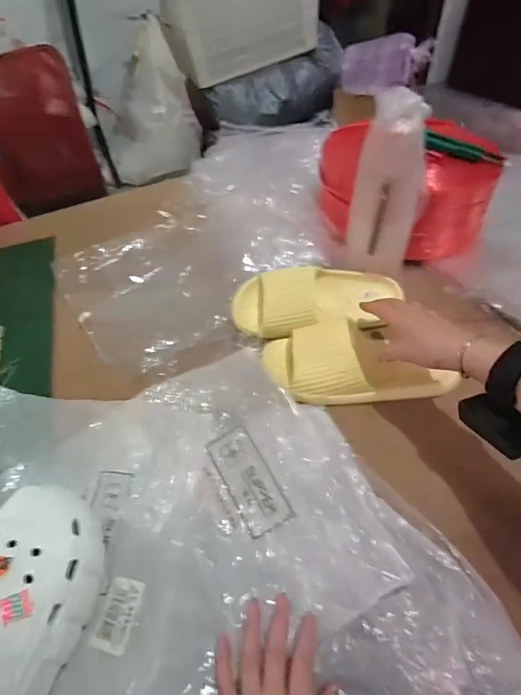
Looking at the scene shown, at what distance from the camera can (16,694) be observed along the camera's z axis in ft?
1.021

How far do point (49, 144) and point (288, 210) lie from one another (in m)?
0.986

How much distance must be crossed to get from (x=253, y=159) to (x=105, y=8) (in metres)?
1.720

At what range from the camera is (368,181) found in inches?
21.06

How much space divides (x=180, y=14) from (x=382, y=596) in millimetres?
2249

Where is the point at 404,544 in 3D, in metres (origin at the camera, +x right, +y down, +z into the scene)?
(0.136, 0.188, 0.414)

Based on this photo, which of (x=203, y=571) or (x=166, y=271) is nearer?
(x=203, y=571)

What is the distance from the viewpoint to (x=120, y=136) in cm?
202.1

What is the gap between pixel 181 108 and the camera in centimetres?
184.1

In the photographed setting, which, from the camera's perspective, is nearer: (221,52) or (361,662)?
(361,662)

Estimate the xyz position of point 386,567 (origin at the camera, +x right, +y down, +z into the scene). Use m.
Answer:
(0.117, 0.206, 0.405)

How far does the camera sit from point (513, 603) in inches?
16.03

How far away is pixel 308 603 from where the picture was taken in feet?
1.321

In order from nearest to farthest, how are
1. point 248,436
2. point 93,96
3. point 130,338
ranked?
point 248,436
point 130,338
point 93,96

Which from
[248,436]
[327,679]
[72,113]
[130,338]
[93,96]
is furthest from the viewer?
[93,96]

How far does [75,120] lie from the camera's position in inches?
49.06

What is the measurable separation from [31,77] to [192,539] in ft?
4.332

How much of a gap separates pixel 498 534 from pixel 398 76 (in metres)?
1.840

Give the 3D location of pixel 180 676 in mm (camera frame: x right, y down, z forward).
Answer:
(-72, 292, 373)

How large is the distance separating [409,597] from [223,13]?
2.201 metres

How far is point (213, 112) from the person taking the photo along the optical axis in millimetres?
1962

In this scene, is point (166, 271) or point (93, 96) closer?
point (166, 271)

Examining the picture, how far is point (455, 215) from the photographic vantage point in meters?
0.676
